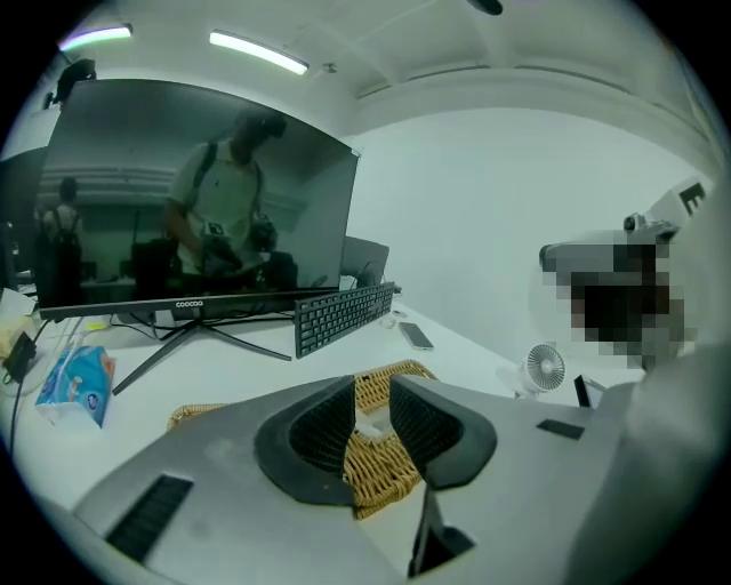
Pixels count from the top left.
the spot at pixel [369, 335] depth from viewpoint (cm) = 48.9
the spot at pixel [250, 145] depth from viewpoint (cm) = 20.0
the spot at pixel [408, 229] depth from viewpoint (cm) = 154.3
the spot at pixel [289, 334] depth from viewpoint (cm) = 39.6
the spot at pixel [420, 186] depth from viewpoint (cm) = 143.6
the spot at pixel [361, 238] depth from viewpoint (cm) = 197.3
